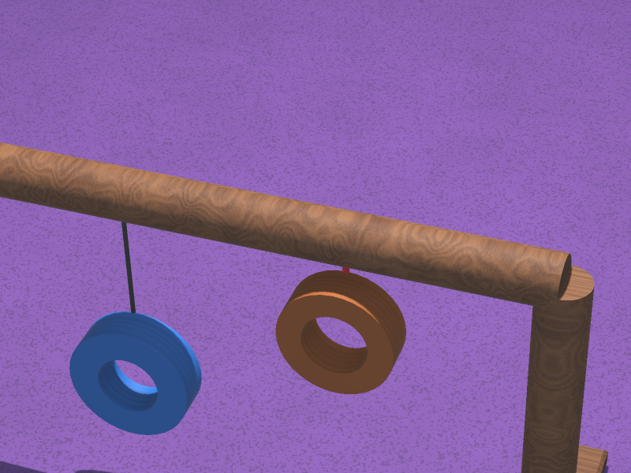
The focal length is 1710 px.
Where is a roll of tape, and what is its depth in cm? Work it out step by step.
Position in the image: (146, 352)
Endpoints: (83, 337), (188, 408)
Size in the image = √((188 - 83)² + (408 - 337)²) = 127 px
Physical size ≈ 6.1 cm
Distance = focal length · physical size / size in the image = 1710 · 6.1 / 127 = 82.1 cm
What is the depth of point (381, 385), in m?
0.945
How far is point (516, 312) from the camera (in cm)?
99.4
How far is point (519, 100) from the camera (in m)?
1.182
